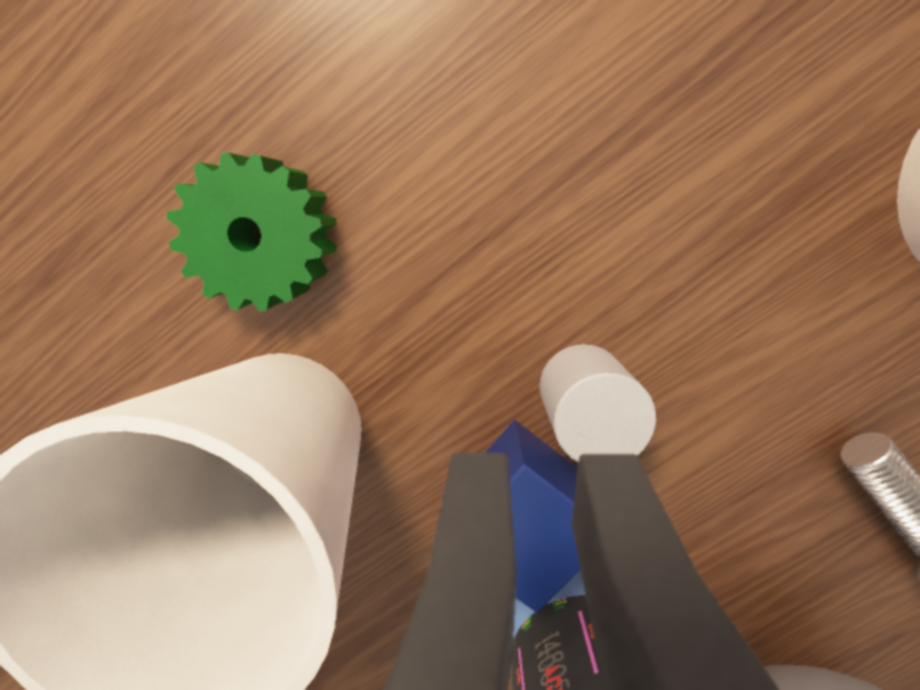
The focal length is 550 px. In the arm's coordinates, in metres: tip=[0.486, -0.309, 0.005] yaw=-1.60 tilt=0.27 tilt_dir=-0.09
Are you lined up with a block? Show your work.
Block: at (539, 515)
Where the gripper would land: (503, 342)
Error right in the image ≈ 0.008 m
Error up in the image ≈ -0.044 m
Image right, in the arm's axes = (cos(yaw), sin(yaw)) = (cos(-1.60), sin(-1.60)) = (-0.029, -1.000)
Image up, in the arm's axes = (-sin(yaw), cos(yaw)) = (1.000, -0.029)
Move = error right · image right + error up · image up = 0.008 · (-0.029, -1.000) + (-0.044) · (1.000, -0.029) = (-0.044, -0.007) m
Goal = tip + move = (0.486, -0.309) + (-0.044, -0.007) = (0.442, -0.316) m
Distance to move = √((-0.044)² + (-0.007)²) = 0.045 m
Lined up (within 0.02 m)? 0.045 ≥ 0.02, so no
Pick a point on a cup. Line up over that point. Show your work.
Cup: at (181, 535)
Where the gripper would land: (503, 342)
Error right in the image ≈ -0.099 m
Error up in the image ≈ -0.050 m
Image right, in the arm's axes = (cos(yaw), sin(yaw)) = (cos(-1.60), sin(-1.60)) = (-0.029, -1.000)
Image up, in the arm's axes = (-sin(yaw), cos(yaw)) = (1.000, -0.029)
Move = error right · image right + error up · image up = -0.099 · (-0.029, -1.000) + (-0.050) · (1.000, -0.029) = (-0.047, 0.100) m
Goal = tip + move = (0.486, -0.309) + (-0.047, 0.100) = (0.439, -0.209) m
Distance to move = √((-0.047)² + 0.100²) = 0.110 m
Already lined up (within 0.02 m)? 0.110 ≥ 0.02, so no
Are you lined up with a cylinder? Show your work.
Cylinder: at (595, 403)
Where the gripper would land: (503, 342)
Error right in the image ≈ 0.023 m
Error up in the image ≈ -0.010 m
Image right, in the arm's axes = (cos(yaw), sin(yaw)) = (cos(-1.60), sin(-1.60)) = (-0.029, -1.000)
Image up, in the arm's axes = (-sin(yaw), cos(yaw)) = (1.000, -0.029)
Move = error right · image right + error up · image up = 0.023 · (-0.029, -1.000) + (-0.010) · (1.000, -0.029) = (-0.011, -0.023) m
Goal = tip + move = (0.486, -0.309) + (-0.011, -0.023) = (0.475, -0.332) m
Distance to move = √((-0.011)² + (-0.023)²) = 0.025 m
Lined up (within 0.02 m)? 0.025 ≥ 0.02, so no
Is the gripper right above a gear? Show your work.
Gear: at (232, 236)
Where the gripper would land: (503, 342)
Error right in the image ≈ -0.082 m
Error up in the image ≈ 0.037 m
Image right, in the arm's axes = (cos(yaw), sin(yaw)) = (cos(-1.60), sin(-1.60)) = (-0.029, -1.000)
Image up, in the arm's axes = (-sin(yaw), cos(yaw)) = (1.000, -0.029)
Move = error right · image right + error up · image up = -0.082 · (-0.029, -1.000) + 0.037 · (1.000, -0.029) = (0.039, 0.081) m
Goal = tip + move = (0.486, -0.309) + (0.039, 0.081) = (0.525, -0.228) m
Distance to move = √(0.039² + 0.081²) = 0.090 m
Lined up (within 0.02 m)? 0.090 ≥ 0.02, so no
